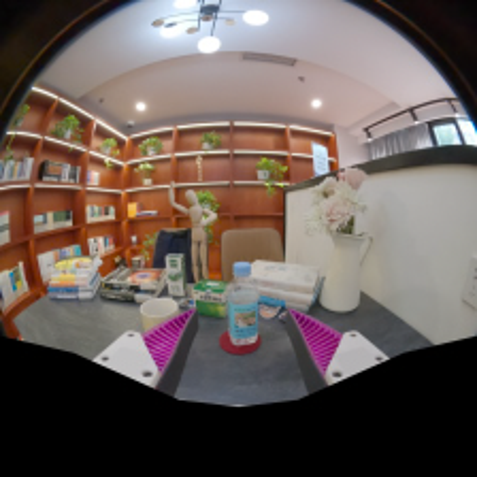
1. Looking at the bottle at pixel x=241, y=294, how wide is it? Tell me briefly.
About 4.7 cm, judging by the image.
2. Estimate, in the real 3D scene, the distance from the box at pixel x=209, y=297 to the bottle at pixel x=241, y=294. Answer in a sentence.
The distance is about 16.1 cm.
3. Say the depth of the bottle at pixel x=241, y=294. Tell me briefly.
Somewhere near 30.2 cm.
